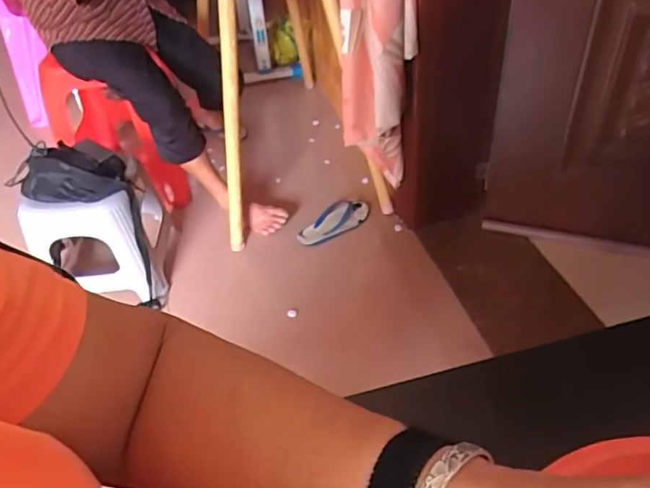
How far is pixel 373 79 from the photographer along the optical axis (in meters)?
1.197

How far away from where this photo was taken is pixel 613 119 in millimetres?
1215

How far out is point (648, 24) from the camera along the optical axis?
3.448 feet

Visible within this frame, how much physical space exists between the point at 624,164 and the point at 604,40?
328mm

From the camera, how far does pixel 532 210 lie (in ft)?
5.043

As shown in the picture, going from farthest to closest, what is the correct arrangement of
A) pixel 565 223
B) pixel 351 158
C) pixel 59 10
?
pixel 351 158 > pixel 565 223 > pixel 59 10

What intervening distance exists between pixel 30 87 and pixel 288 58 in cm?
106.2

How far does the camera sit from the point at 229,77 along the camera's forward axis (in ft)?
4.222

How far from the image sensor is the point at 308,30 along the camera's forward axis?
2.330 metres

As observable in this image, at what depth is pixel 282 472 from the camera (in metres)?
0.238

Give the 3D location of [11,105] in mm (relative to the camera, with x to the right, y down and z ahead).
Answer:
(-1300, -578, 2245)

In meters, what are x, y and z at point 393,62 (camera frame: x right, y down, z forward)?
(0.152, -0.397, 1.167)

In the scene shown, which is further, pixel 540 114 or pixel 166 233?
pixel 166 233

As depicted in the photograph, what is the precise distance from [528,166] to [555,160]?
8.1 centimetres

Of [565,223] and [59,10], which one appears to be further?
[565,223]

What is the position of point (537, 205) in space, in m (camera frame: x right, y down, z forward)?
(0.600, -0.110, 1.515)

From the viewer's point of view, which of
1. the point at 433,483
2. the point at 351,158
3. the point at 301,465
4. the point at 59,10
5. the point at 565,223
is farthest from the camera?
the point at 351,158

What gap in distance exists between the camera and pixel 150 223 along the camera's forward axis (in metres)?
1.653

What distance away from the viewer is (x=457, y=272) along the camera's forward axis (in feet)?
4.687

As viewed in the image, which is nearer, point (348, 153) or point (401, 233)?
point (401, 233)

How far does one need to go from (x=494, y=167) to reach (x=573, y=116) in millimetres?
274

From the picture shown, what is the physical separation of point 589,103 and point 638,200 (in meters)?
0.295

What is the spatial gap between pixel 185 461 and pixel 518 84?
1.369 metres
